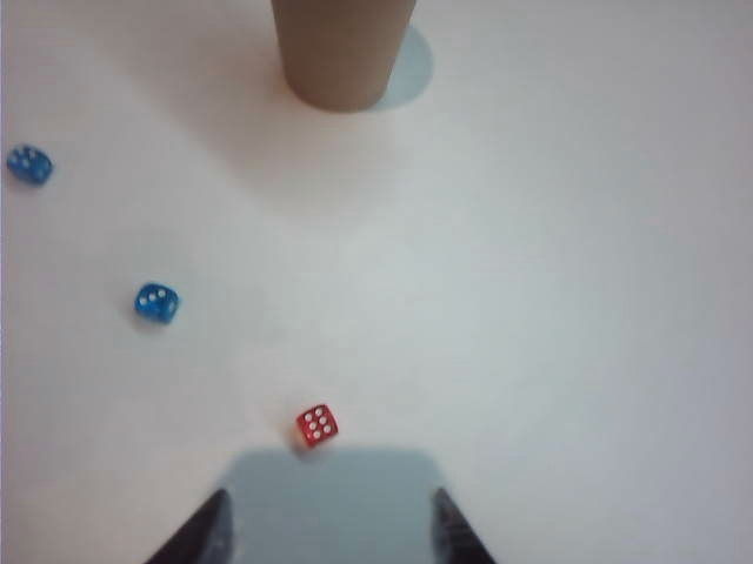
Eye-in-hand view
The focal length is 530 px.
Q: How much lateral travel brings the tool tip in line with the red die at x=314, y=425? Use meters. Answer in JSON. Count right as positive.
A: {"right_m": -0.016}
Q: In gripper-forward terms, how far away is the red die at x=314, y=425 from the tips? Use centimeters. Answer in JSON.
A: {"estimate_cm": 6.9}
